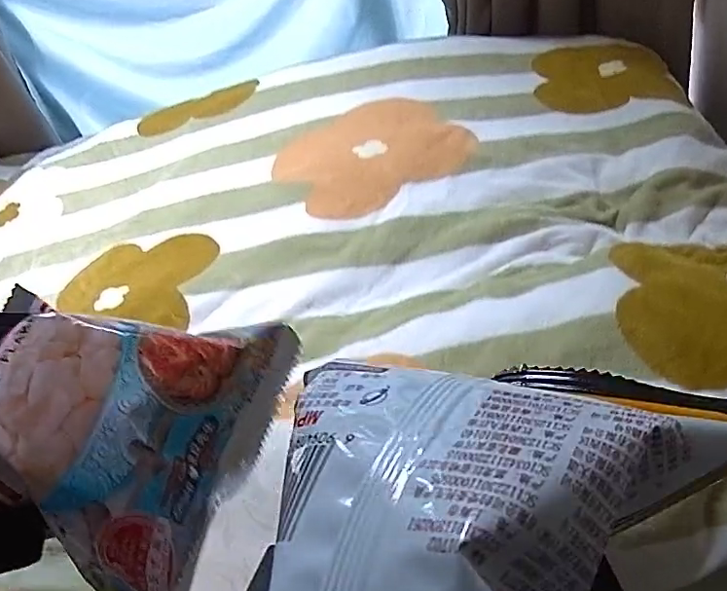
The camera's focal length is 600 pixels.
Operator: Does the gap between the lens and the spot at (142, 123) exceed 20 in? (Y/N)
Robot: Y
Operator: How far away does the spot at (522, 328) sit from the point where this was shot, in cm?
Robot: Measured from the camera, the spot at (522, 328) is 50.4 cm away.
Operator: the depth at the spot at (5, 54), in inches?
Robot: Seen from the camera, the spot at (5, 54) lies at a depth of 51.2 in.
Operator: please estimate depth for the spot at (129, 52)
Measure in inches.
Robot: The camera is separated from the spot at (129, 52) by 55.5 in.
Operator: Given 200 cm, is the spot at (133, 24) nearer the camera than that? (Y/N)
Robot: Y
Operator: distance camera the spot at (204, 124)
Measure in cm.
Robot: Looking through the camera, the spot at (204, 124) is about 107.1 cm away.
